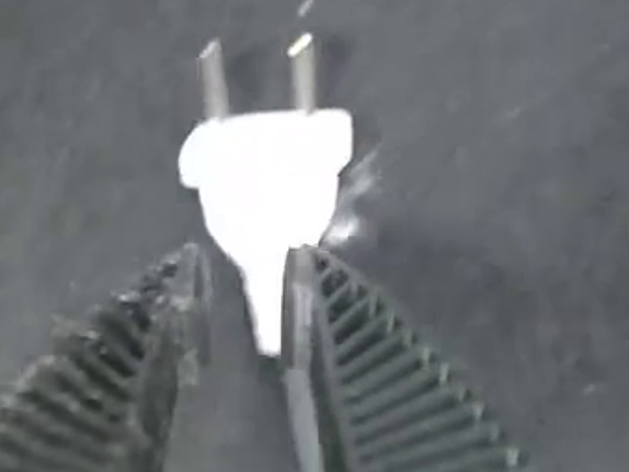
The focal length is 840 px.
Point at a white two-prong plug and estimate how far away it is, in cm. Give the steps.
Pixel: (267, 168)
Endpoints: (179, 172), (336, 205)
Apparent size = sqrt((336 - 179)**2 + (205 - 172)**2) = 160 px
Actual size ~ 2.6 cm
Depth = focal length * actual size / apparent size = 840 * 2.6 / 160 = 13.7 cm
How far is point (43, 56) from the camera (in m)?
0.127
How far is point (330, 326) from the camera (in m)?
0.109
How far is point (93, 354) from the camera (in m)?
0.102
